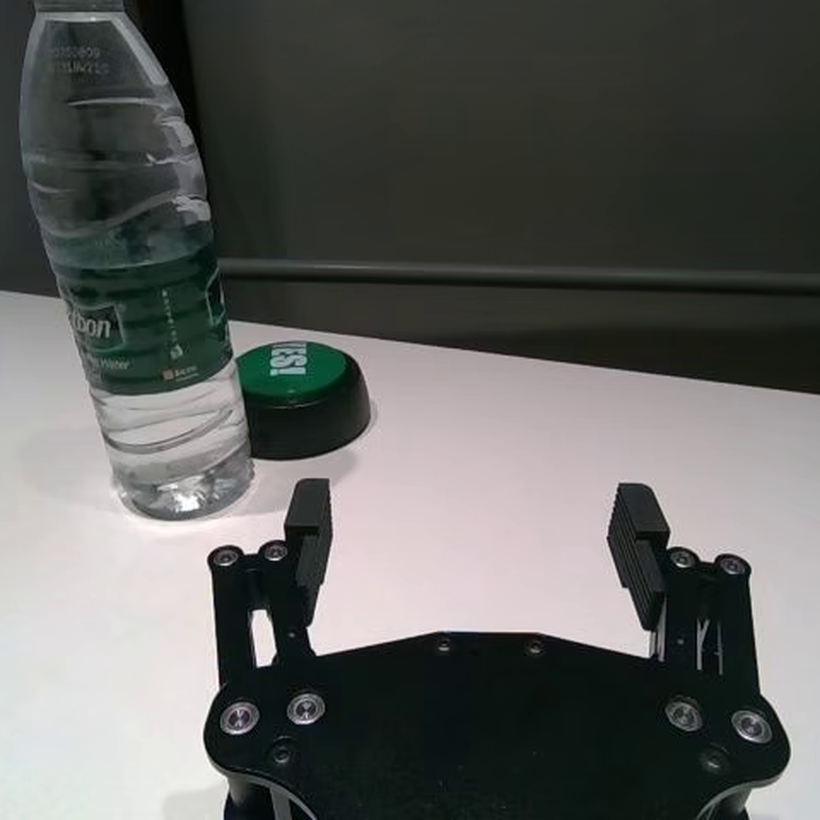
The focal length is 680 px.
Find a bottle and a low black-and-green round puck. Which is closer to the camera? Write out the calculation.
Bottle: pixel (110, 158), depth: about 23.0 cm
Low black-and-green round puck: pixel (304, 388), depth: about 34.6 cm
Depths: 23.0 < 34.6
Answer: bottle
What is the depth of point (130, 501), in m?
0.321
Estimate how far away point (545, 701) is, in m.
0.103
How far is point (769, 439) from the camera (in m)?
0.365
